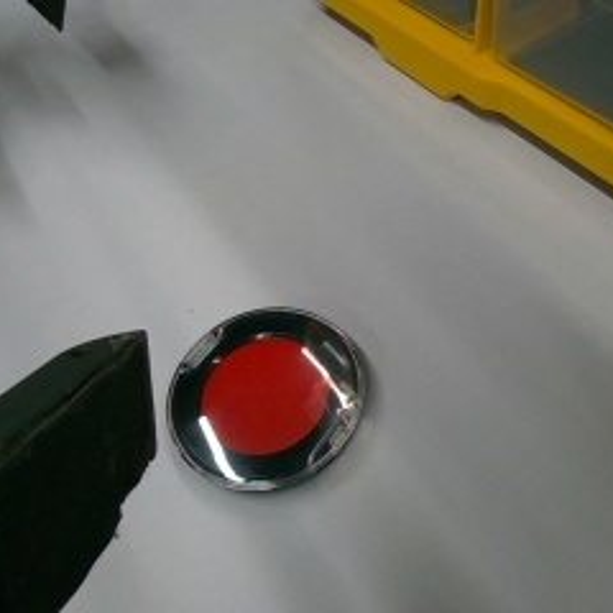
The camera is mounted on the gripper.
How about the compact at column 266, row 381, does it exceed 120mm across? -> no
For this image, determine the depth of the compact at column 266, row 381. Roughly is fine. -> about 17cm
